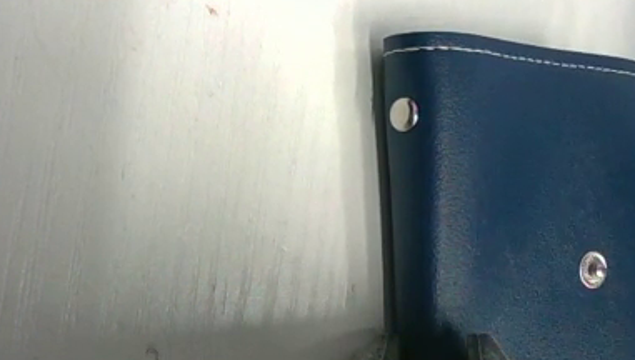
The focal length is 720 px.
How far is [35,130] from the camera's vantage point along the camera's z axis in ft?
0.359

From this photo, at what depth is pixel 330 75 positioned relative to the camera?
14.6cm

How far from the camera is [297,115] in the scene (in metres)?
0.140

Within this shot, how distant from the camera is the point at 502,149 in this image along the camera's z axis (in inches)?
5.88

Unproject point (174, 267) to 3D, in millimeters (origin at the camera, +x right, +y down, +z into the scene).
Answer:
(-23, 14, 121)

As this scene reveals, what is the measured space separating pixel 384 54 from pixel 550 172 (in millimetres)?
44

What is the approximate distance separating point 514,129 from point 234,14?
61 mm

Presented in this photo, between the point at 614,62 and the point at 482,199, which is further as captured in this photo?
the point at 614,62

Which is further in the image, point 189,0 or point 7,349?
point 189,0

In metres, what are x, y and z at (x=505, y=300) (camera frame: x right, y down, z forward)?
(0.040, 0.025, 0.146)

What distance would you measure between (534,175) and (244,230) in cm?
6.4

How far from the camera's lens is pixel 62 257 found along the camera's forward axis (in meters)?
0.110

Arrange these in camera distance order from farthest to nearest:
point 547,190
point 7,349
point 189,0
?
point 547,190, point 189,0, point 7,349

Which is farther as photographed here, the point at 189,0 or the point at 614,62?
the point at 614,62

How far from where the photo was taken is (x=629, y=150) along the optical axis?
16.6 centimetres

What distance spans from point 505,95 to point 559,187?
2.4 cm

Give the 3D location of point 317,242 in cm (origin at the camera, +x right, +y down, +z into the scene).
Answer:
(0.0, 1.2, 14.1)

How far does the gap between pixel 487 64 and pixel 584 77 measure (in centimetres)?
2.9

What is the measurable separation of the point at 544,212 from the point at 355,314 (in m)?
0.047

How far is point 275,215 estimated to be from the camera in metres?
0.135

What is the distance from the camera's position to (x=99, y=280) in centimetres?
11.3

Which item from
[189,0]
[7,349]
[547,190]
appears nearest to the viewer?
[7,349]

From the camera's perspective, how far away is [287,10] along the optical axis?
140mm
